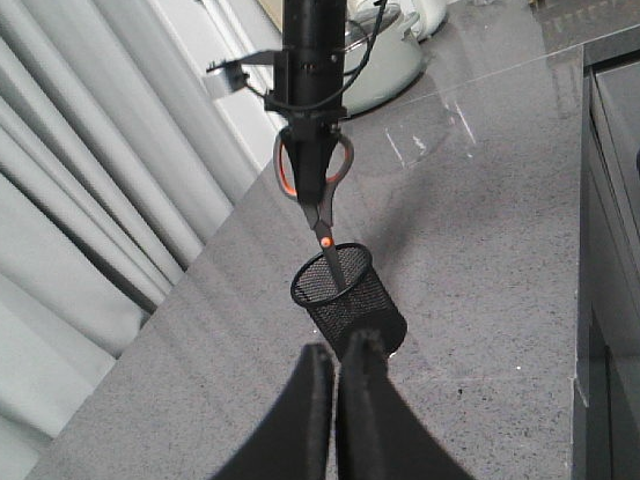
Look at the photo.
### Depth estimate for point (x=58, y=75), please. I need it in m.
0.834

### distance from camera to point (x=491, y=82)? I need it in m.
0.987

### how far is point (x=15, y=224) from point (x=171, y=76) in real life
I need it in m.
0.409

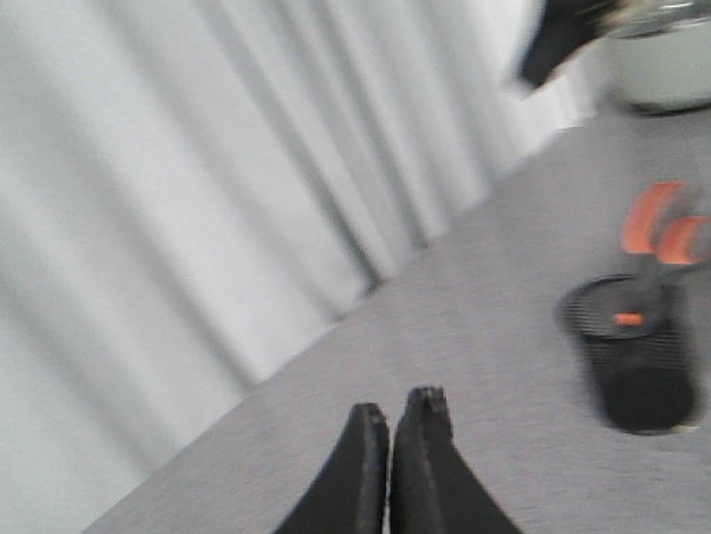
### Depth estimate for point (x=449, y=101), please. I need it in m.
1.022

### distance from camera to point (x=94, y=144)? I need it in m.
0.674

### how far is point (x=431, y=278) from point (x=540, y=474) in real life
I need it in m.
0.386

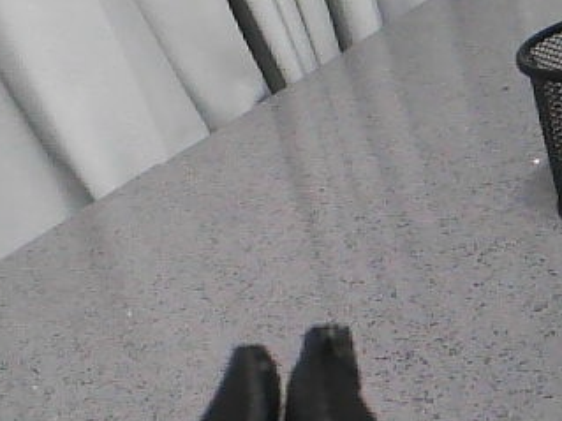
### Depth estimate for point (x=199, y=261), please. I need it in m.
0.577

### distance from camera to point (x=178, y=83)? I need it in m.
0.771

### how far is point (x=199, y=261) from point (x=538, y=44) in real life
I need it in m.
0.254

